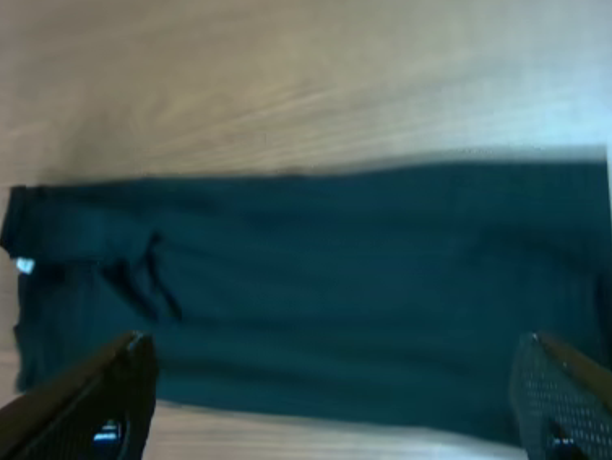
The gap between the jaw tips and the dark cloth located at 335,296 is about 0.370 metres.
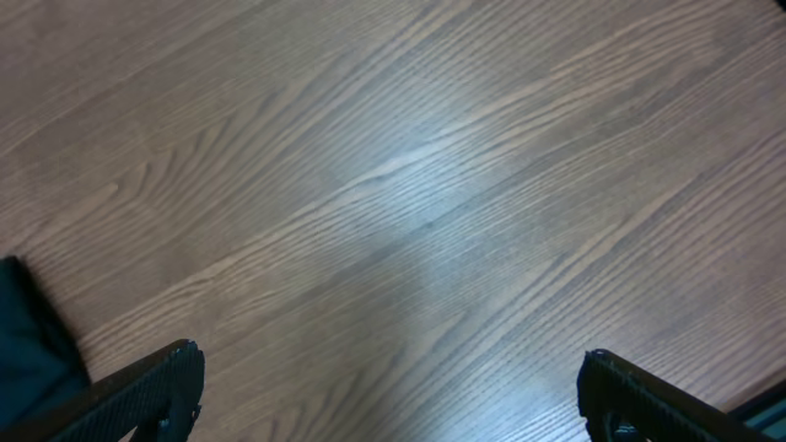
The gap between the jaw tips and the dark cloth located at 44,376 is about 0.416 metres.
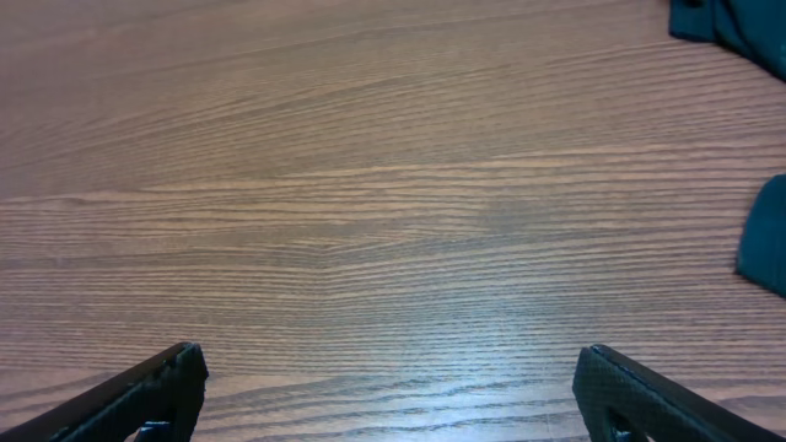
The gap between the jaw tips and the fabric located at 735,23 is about 0.399 metres.
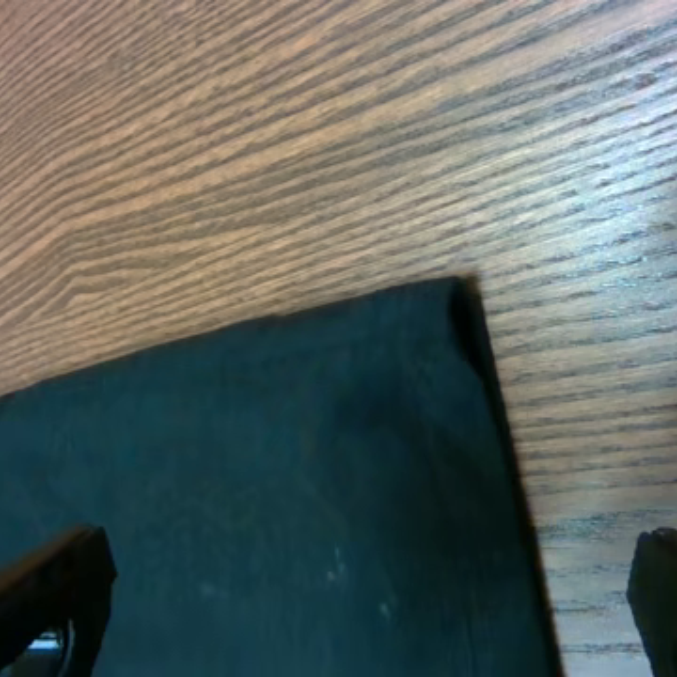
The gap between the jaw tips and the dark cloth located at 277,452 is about 0.072 metres.
